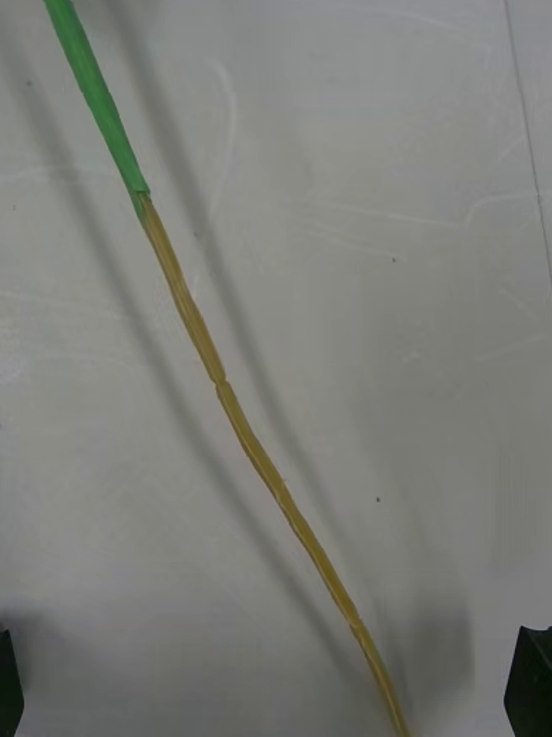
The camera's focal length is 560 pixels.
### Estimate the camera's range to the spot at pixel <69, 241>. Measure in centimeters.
Its depth is about 9.8 centimeters.

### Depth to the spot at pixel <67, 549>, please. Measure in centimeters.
Estimated at 10.4 centimeters.

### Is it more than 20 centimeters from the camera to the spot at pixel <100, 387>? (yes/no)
no

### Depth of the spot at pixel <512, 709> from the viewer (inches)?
I'd say 4.2 inches.

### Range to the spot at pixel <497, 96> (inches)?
I'd estimate 4.2 inches.

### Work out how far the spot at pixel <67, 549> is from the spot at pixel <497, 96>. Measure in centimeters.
Close to 11.9 centimeters.

